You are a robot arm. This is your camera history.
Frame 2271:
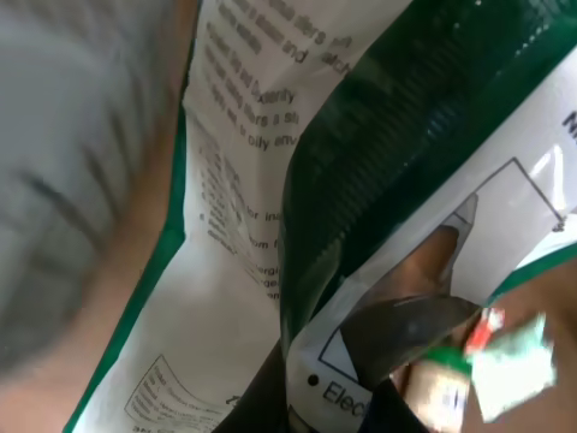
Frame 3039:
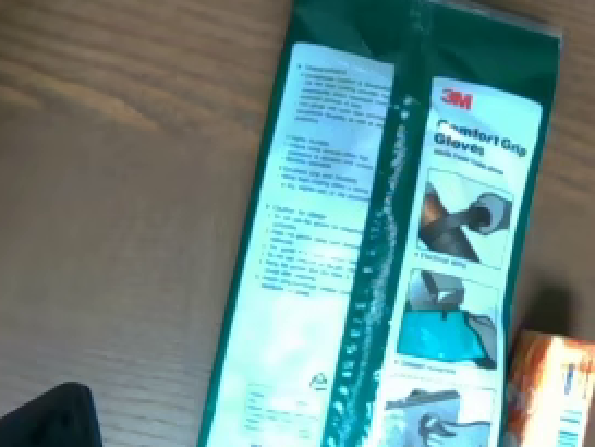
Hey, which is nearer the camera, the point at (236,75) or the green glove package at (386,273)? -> The green glove package at (386,273).
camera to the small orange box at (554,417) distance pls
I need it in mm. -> 312 millimeters.
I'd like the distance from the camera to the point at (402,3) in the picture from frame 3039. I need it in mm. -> 344 millimeters.
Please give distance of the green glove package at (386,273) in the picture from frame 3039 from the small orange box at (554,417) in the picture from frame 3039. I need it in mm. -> 99 millimeters.
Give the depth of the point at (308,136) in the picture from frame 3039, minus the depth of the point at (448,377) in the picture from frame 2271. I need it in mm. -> -93 millimeters.
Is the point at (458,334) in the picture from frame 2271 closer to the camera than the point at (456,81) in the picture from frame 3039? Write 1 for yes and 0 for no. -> 0
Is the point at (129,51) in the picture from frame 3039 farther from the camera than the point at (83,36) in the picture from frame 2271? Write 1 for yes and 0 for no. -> 0
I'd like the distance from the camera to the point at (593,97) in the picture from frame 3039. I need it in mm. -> 378 millimeters.
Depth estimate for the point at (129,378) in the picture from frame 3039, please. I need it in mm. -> 366 millimeters.
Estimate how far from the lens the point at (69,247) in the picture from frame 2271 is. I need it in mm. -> 411 millimeters.
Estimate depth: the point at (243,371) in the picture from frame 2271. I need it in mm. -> 138 millimeters.
